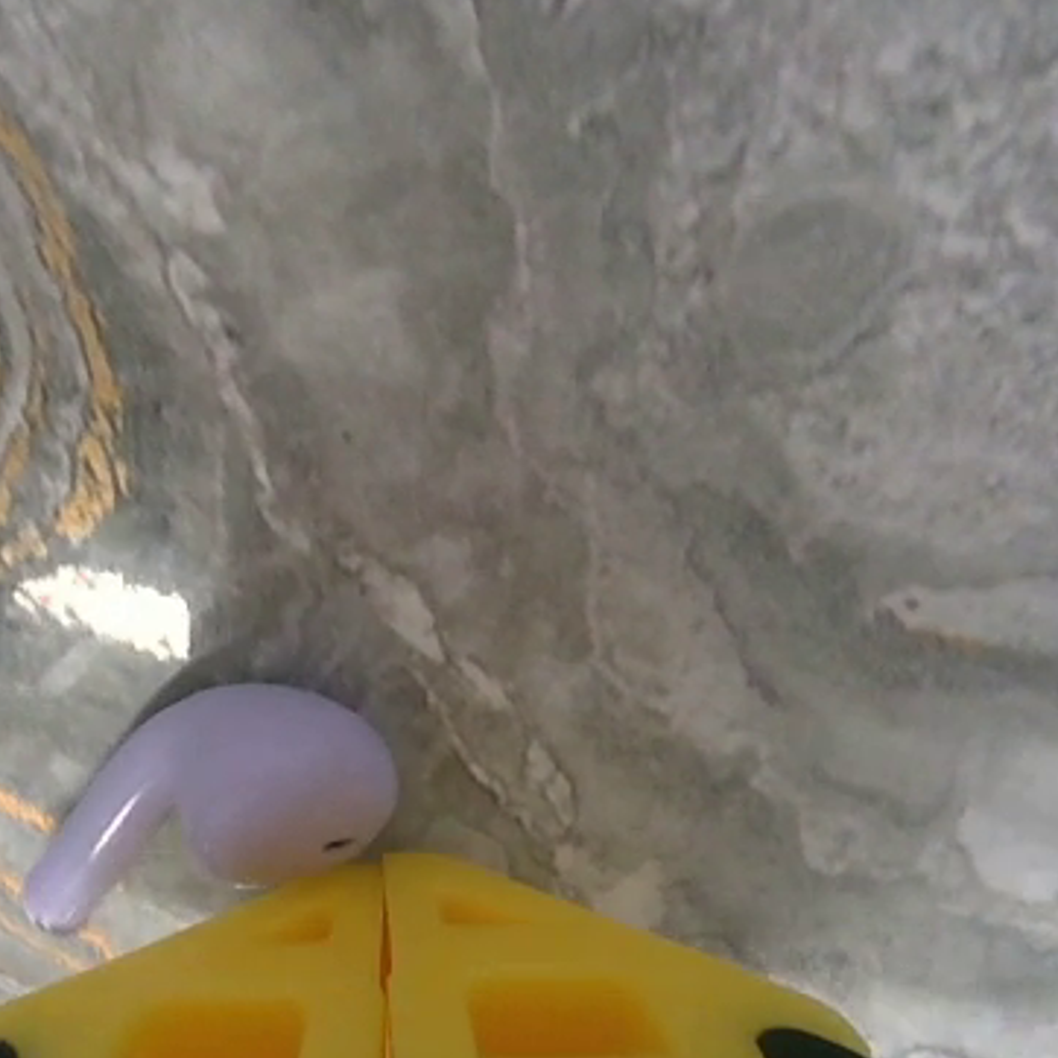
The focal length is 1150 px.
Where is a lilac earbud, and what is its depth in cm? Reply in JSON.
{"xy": [282, 784], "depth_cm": 8.4}
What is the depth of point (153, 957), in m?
0.074
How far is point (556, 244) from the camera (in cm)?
7.3
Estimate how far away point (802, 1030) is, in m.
0.063
